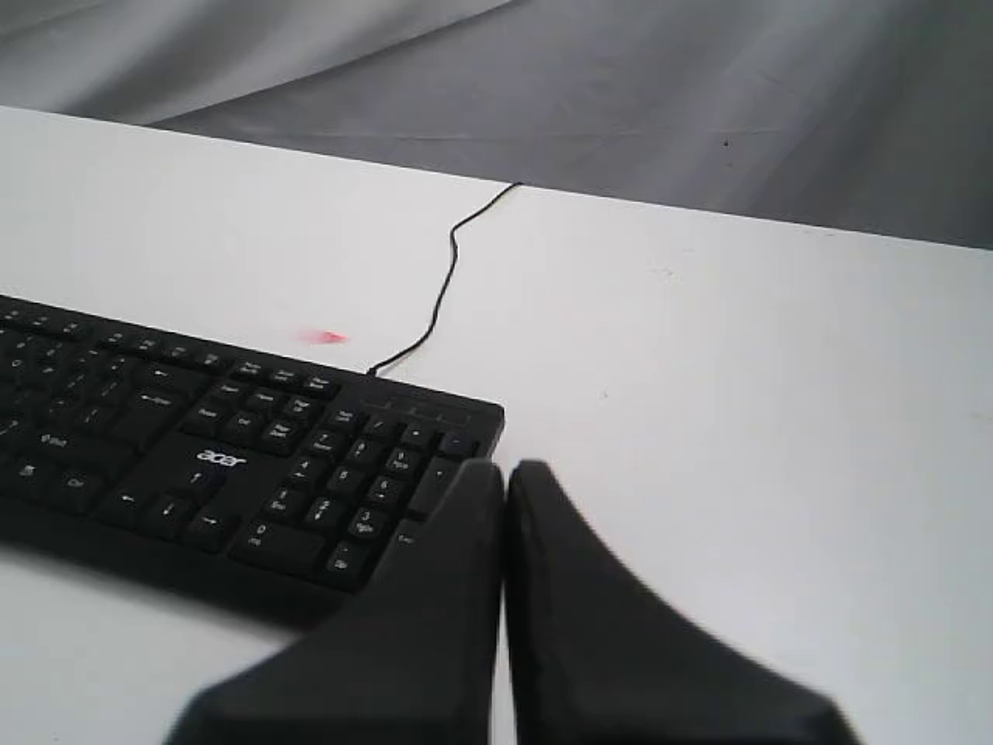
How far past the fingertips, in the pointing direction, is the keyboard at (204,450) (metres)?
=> 0.208
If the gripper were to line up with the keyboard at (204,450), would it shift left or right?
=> left
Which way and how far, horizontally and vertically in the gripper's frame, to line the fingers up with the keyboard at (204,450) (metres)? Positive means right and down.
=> -0.131, 0.094
